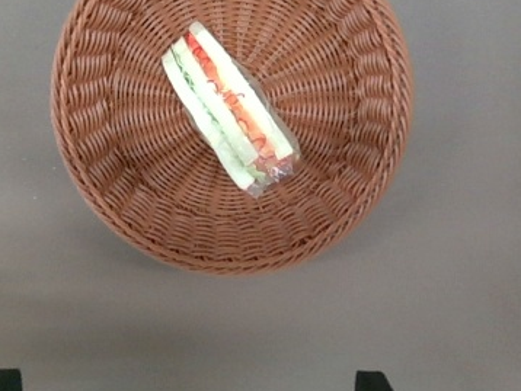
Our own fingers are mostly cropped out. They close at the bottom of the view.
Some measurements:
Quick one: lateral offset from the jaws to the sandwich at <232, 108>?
right by 1.1 centimetres
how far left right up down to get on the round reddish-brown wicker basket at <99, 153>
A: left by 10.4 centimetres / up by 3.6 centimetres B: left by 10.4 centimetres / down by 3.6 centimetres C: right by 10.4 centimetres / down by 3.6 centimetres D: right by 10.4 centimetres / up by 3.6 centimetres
A: left by 10.4 centimetres / up by 3.6 centimetres
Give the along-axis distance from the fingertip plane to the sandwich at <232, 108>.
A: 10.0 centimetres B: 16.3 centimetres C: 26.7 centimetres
C: 26.7 centimetres
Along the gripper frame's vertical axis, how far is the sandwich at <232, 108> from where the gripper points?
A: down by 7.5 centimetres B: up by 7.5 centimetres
B: up by 7.5 centimetres
